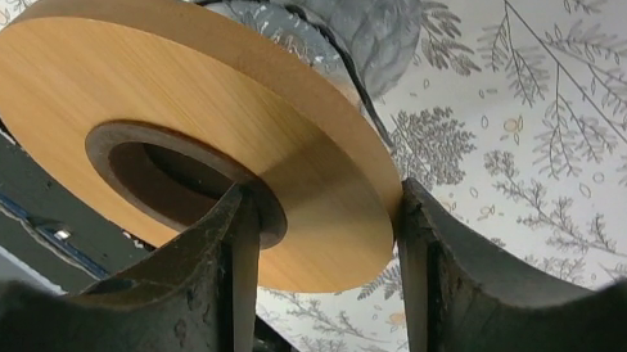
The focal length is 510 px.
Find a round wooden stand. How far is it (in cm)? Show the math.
Location: (150, 103)
Edges: (5, 28), (392, 243)
Apparent size = sqrt((392 - 5)^2 + (243 - 28)^2) = 443 px
Actual size ≈ 10.3 cm
Depth = focal length * actual size / apparent size = 510 * 10.3 / 443 = 11.9 cm
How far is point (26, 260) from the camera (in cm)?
42.0
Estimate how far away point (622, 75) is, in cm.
25.0
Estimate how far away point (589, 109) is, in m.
0.263
